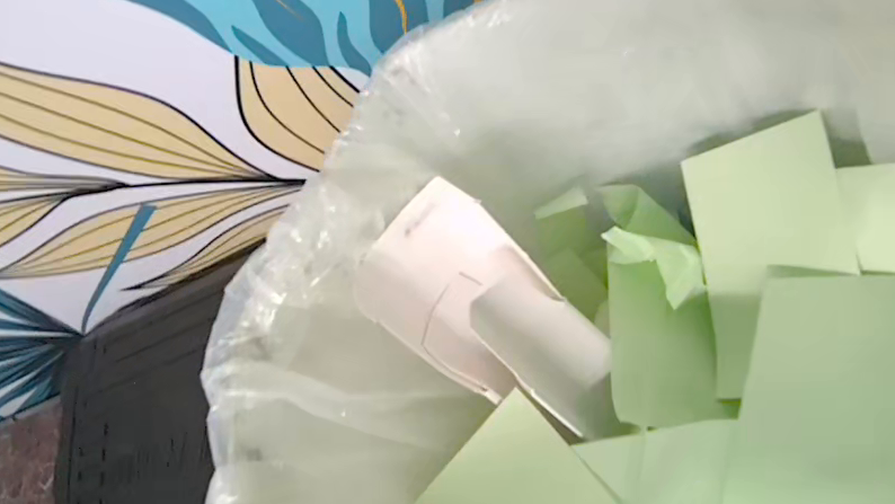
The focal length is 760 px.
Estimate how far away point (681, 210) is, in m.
0.27
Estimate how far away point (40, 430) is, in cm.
75.3
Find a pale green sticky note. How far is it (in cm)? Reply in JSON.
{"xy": [764, 197], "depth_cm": 23.8}
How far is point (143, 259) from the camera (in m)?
0.58
